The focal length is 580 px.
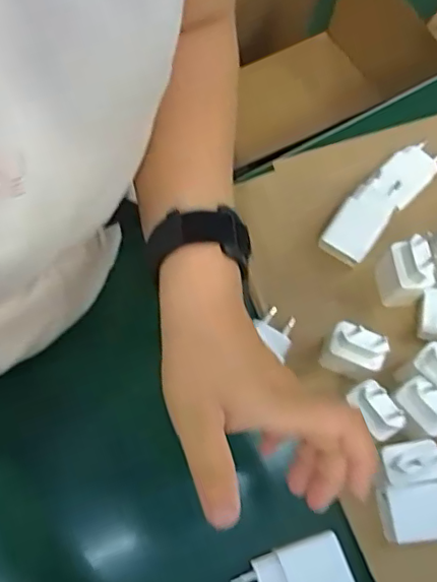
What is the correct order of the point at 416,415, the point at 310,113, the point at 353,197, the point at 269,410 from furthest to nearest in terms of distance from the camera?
1. the point at 310,113
2. the point at 353,197
3. the point at 416,415
4. the point at 269,410

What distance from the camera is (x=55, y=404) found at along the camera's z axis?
1.753 ft

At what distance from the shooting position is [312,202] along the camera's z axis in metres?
0.53

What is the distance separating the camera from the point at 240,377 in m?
0.28

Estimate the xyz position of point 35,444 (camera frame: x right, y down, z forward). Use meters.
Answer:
(-0.167, 0.140, 0.513)

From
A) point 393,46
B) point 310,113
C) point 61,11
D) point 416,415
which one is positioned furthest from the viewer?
point 310,113

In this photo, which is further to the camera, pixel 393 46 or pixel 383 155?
pixel 393 46

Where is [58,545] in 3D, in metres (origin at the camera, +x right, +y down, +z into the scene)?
(-0.136, 0.217, 0.478)

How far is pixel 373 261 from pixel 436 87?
0.21 meters

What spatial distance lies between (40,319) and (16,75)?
0.663ft

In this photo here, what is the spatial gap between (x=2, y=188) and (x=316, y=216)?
0.35 meters

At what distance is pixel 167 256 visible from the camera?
1.017 feet

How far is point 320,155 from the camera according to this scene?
0.55 meters

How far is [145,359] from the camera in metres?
0.56

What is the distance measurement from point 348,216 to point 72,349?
0.28 m

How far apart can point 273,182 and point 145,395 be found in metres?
0.23

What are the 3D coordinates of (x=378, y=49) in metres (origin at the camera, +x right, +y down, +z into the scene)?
(0.271, -0.412, 1.023)

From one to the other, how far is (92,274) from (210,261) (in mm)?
119

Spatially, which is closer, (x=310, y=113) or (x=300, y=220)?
(x=300, y=220)

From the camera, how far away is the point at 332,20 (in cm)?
112.6

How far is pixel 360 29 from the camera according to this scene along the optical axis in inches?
41.61

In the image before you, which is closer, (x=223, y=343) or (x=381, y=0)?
(x=223, y=343)

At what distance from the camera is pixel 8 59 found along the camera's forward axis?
0.19 m
